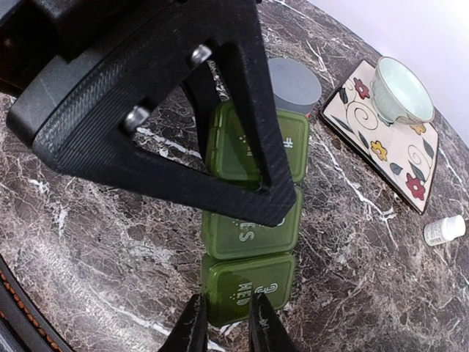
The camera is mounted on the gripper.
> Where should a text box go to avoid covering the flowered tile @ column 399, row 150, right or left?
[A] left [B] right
A
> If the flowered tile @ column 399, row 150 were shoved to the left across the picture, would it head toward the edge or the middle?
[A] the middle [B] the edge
A
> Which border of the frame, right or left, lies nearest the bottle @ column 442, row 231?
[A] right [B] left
A
